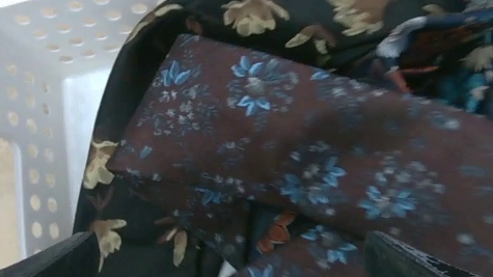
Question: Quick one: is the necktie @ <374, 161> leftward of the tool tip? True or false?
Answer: false

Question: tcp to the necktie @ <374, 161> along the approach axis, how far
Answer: Close to 4.7 cm.

